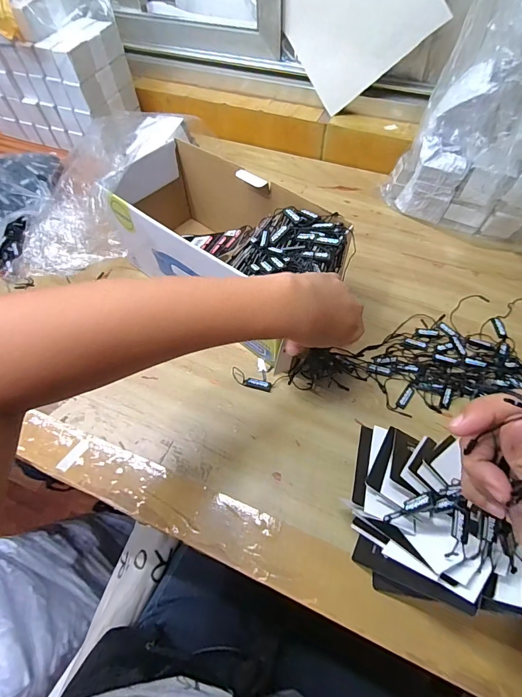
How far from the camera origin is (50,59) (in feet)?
1.770

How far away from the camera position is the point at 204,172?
1.549 ft

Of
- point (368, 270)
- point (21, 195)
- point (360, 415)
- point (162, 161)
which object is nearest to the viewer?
point (360, 415)

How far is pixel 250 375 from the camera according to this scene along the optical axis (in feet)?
1.434

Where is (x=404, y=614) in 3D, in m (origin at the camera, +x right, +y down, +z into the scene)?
(0.117, 0.214, 0.331)

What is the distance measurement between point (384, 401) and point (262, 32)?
616mm

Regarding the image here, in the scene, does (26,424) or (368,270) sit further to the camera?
(368,270)

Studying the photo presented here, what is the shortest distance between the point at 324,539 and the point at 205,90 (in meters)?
0.751

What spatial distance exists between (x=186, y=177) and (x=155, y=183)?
49 millimetres

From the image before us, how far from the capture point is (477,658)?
0.318 metres

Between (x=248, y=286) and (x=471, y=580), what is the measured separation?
240mm

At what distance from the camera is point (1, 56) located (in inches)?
22.42

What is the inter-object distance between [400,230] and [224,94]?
420mm

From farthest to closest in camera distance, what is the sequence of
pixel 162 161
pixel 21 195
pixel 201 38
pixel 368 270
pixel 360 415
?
pixel 201 38 > pixel 21 195 > pixel 368 270 > pixel 162 161 > pixel 360 415

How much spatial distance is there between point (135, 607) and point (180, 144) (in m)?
0.593

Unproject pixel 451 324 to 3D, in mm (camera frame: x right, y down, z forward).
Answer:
(238, -32, 469)

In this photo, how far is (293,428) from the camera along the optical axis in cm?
40.9

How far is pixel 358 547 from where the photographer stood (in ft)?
1.161

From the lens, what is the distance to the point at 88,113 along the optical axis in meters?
0.594

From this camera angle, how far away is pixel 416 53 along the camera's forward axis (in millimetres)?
516

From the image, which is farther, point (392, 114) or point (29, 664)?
point (29, 664)

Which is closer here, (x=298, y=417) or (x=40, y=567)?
(x=298, y=417)

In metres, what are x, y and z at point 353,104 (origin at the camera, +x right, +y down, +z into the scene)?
(0.161, -0.422, 0.611)
